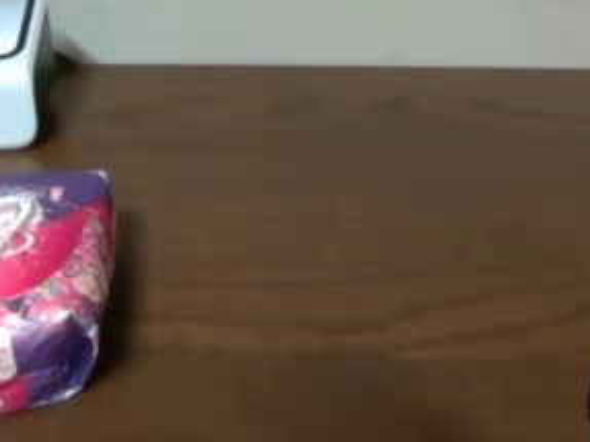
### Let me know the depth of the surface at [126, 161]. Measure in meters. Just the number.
0.457

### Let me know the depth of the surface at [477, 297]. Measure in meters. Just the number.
0.360

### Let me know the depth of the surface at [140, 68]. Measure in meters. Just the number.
0.585

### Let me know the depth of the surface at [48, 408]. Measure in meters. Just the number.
0.290

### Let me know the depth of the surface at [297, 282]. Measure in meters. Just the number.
0.363

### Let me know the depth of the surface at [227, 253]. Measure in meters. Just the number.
0.380

